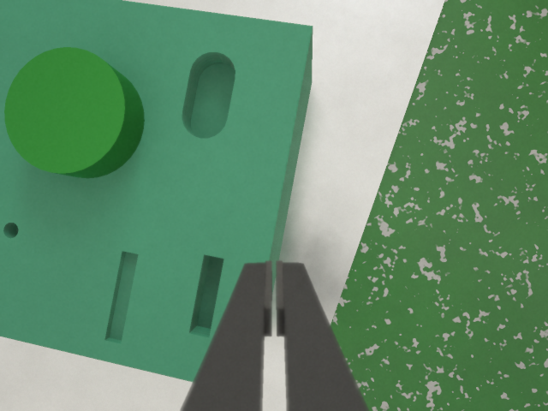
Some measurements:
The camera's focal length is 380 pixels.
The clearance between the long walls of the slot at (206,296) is 9 mm.
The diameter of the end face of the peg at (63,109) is 51 mm.
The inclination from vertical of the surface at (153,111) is 90°.
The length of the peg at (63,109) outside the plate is 17 mm.
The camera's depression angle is 84°.
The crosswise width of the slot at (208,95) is 20 mm.
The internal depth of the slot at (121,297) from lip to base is 4 mm.
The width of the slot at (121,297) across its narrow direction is 7 mm.
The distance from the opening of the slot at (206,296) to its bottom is 11 mm.
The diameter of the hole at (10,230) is 7 mm.
